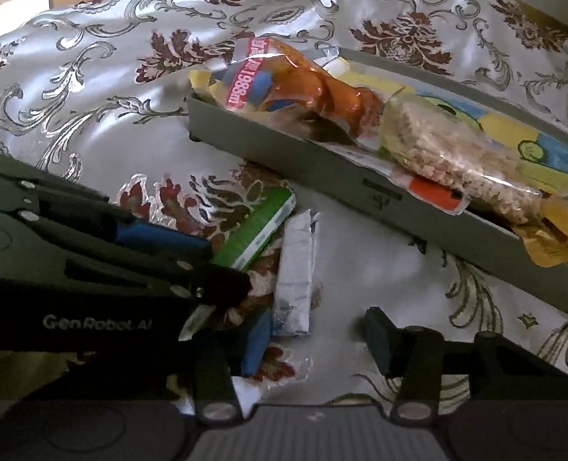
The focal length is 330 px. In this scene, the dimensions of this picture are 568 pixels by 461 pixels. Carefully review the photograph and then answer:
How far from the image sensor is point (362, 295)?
0.573 ft

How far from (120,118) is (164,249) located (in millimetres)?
154

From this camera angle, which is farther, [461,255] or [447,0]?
[447,0]

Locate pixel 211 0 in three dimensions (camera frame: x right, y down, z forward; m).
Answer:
(-0.140, -0.410, 0.483)

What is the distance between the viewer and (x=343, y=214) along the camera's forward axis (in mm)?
209

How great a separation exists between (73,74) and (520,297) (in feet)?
1.337

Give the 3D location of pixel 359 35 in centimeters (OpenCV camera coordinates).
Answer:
(11.0, -30.6, 44.5)

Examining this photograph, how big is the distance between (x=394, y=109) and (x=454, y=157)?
0.049 meters

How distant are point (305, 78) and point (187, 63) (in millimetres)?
186

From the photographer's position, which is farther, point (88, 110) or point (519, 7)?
point (519, 7)

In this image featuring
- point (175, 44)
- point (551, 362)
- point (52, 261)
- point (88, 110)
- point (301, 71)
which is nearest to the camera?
point (52, 261)

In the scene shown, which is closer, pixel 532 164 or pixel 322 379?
pixel 322 379

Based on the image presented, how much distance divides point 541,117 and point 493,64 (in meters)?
0.123

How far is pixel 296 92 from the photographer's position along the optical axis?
0.204 metres

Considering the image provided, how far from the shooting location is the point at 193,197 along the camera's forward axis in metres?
0.209

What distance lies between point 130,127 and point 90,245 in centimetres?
19.0

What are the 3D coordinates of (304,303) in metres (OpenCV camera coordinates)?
(0.010, 0.036, 0.160)

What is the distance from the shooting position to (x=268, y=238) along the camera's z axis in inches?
7.66

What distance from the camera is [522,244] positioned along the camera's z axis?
139 mm

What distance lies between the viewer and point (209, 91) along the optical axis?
9.35 inches

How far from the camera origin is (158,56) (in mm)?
343

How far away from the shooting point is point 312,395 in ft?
0.447

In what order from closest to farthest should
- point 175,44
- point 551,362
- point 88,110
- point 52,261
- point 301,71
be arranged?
point 52,261, point 551,362, point 301,71, point 88,110, point 175,44
